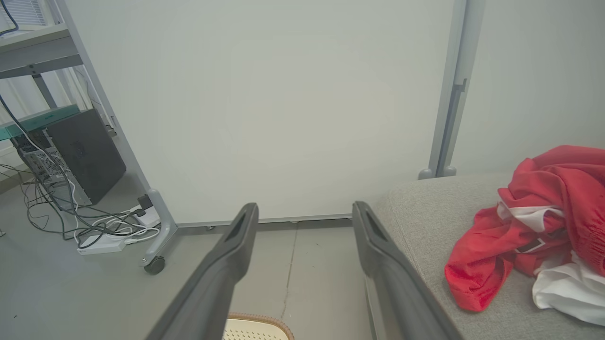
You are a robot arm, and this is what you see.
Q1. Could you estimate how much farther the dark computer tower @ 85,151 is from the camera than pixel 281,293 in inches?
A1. About 24.7 inches.

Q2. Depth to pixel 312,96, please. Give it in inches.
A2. About 25.5 inches.

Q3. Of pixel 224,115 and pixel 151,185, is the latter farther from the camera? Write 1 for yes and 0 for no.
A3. 1

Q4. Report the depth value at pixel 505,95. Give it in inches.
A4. About 24.5 inches.

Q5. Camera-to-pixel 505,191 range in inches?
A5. About 10.4 inches.

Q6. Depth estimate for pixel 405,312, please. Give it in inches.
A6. About 2.3 inches.

